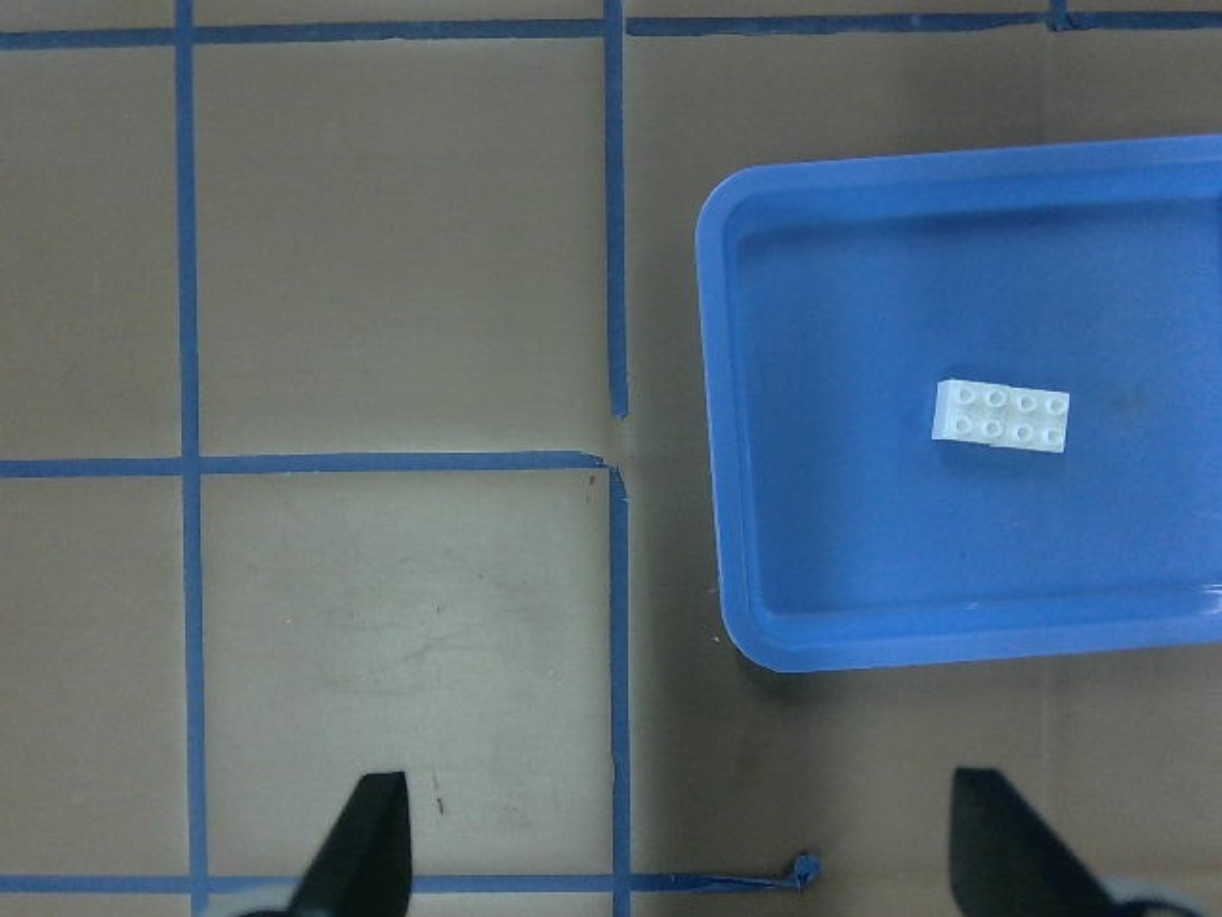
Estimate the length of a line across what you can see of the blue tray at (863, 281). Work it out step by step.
True size ≈ 25.8 cm
Opposite edges: (956, 153), (992, 658)
Size in the image = √((992 - 956)² + (658 - 153)²) = 506 px
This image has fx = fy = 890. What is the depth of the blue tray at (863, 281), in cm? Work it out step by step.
Distance from the camera = focal length × true size / size in the image = 890 × 25.8 / 506 = 45.4 cm
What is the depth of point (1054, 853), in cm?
11.0
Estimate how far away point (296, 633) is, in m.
0.495
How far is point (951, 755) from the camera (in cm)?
49.7
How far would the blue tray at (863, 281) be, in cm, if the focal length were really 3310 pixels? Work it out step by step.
Distance from the camera = focal length × true size / size in the image = 3310 × 25.8 / 506 = 168.8 cm
